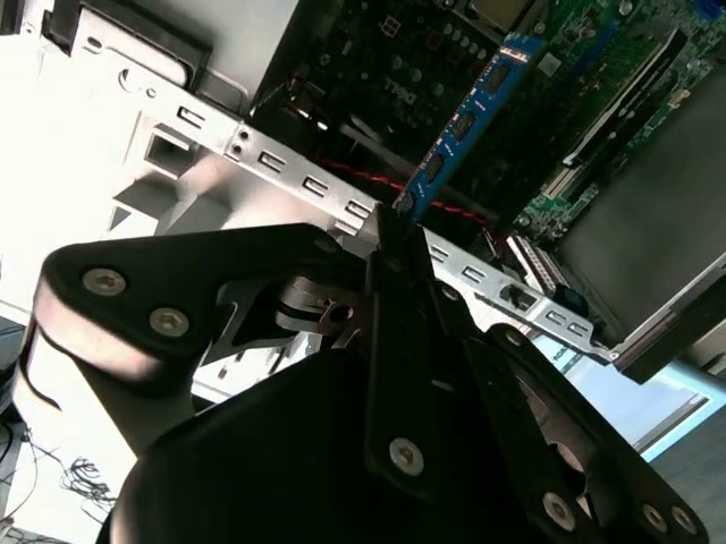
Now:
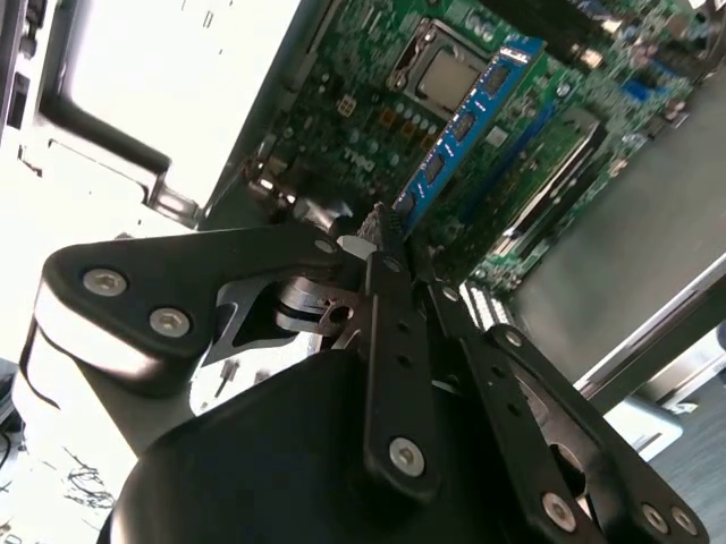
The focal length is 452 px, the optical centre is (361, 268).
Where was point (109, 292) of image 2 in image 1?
on the gripper
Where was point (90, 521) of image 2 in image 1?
[93, 514]
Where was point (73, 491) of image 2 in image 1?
[76, 482]
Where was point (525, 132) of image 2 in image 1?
[582, 56]
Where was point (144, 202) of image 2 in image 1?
[186, 87]
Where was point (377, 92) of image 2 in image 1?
[422, 13]
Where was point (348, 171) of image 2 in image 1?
[389, 103]
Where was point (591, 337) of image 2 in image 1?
[659, 273]
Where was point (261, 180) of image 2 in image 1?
[297, 108]
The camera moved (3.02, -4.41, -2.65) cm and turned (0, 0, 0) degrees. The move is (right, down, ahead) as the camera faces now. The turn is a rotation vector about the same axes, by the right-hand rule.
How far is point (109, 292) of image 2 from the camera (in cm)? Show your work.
Match in image 1: it moves with the camera, so can't triangulate
Depth ≈ 7.4 cm
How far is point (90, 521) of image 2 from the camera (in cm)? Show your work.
Match in image 1: (93, 514)
Lens distortion: small
With the camera's turn undone = (93, 514) rotated by (0, 0, 0) degrees = (93, 514)
Shift in y = 514 - 521 = -7 px, too small to triangulate
Depth ≈ 185.8 cm
